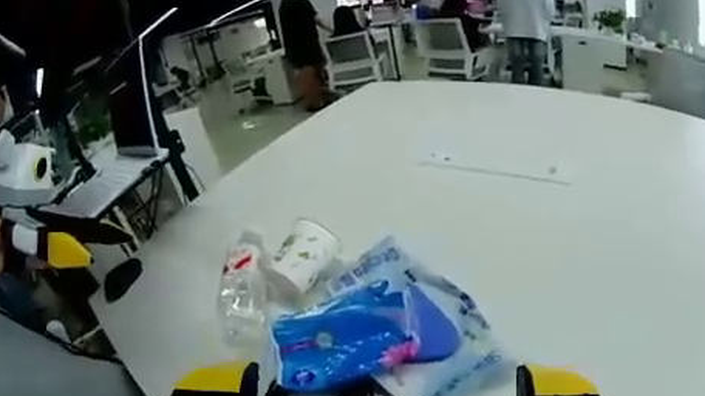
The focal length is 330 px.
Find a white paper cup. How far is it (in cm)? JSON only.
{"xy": [311, 246], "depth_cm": 37.8}
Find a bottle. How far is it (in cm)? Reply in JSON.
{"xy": [241, 297], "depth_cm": 34.4}
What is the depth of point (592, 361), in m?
0.248
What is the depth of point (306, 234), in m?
0.385
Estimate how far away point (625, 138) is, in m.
0.582
